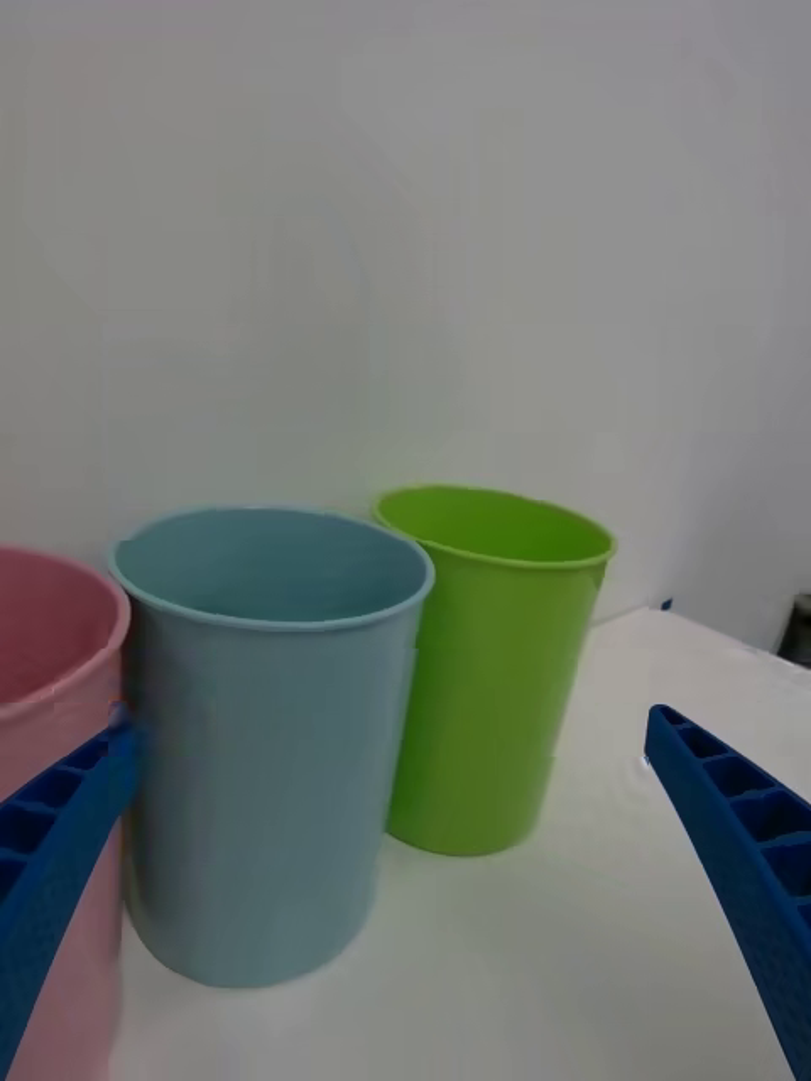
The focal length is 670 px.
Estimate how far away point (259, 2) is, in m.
0.34
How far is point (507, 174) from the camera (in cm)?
47.5
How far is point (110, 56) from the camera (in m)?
0.30
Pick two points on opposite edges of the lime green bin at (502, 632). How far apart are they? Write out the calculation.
Actual span ≈ 26.2 cm
Opposite edges: (493, 491), (507, 846)
Apparent span = √((507 − 493)² + (846 − 491)²) = 355 px
